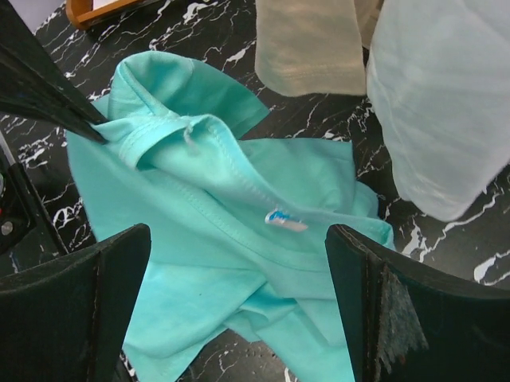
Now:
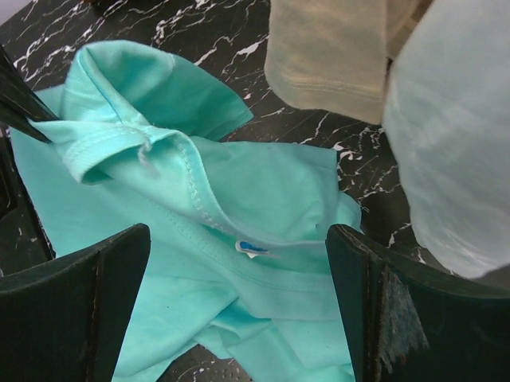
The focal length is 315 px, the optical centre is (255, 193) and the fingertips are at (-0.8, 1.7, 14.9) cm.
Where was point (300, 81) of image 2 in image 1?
[290, 72]
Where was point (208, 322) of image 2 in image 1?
[238, 307]
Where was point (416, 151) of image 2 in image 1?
[391, 110]
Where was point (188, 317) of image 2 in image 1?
[219, 302]
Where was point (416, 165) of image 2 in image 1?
[392, 122]
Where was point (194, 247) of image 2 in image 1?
[224, 234]
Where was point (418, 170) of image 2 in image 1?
[394, 127]
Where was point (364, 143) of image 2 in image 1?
[352, 128]
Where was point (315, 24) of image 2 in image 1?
[297, 20]
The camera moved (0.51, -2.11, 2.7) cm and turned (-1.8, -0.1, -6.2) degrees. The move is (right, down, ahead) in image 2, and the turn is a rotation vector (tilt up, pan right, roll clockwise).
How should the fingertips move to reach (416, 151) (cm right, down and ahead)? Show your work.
Match in image 1: (391, 110)
Lens distortion: small
Without the rotation = (391, 110) rotated by (1.8, 0.1, 6.2) degrees = (402, 115)
Disparity in y = 115 − 151 = -36 px
Pixels from centre = 115 − 193 = -78 px
Depth = (focal length × move down − pixels from centre × move ahead) / disparity = (315 × (-2.11) − (-78) × 2.7) / (-36) = (-664.65 − (-210.6)) / (-36) = -454.05 / (-36) = 12.6 cm
Right of the camera = (x − centre x) × depth / focal length = (416 − 255) × 12.6 / 315 = 6.4 cm
Down from the camera = (y − centre y) × depth / focal length = (151 − 193) × 12.6 / 315 = -1.7 cm
From the fingertips = (right, down, depth) − fingertips = (6.4, -1.7, 12.6) − (-0.8, 1.7, 14.9) = (7.2, -3.4, -2.3) cm
Would closing now pinch that exact spot? no
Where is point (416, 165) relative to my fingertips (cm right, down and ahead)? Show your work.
Match in image 1: (392, 122)
Lens distortion: small
Without the rotation = (392, 122) rotated by (1.8, 0.1, 6.2) degrees = (401, 127)
Disparity in y = 127 − 165 = -38 px
Pixels from centre = 127 − 193 = -66 px
Depth = (focal length × move down − pixels from centre × move ahead) / disparity = (315 × (-2.11) − (-66) × 2.7) / (-38) = (-664.65 − (-178.2)) / (-38) = -486.45 / (-38) = 12.8 cm
Right of the camera = (x − centre x) × depth / focal length = (416 − 255) × 12.8 / 315 = 6.5 cm
Down from the camera = (y − centre y) × depth / focal length = (165 − 193) × 12.8 / 315 = -1.1 cm
From the fingertips = (right, down, depth) − fingertips = (6.5, -1.1, 12.8) − (-0.8, 1.7, 14.9) = (7.3, -2.8, -2.1) cm
Would closing now pinch that exact spot? no
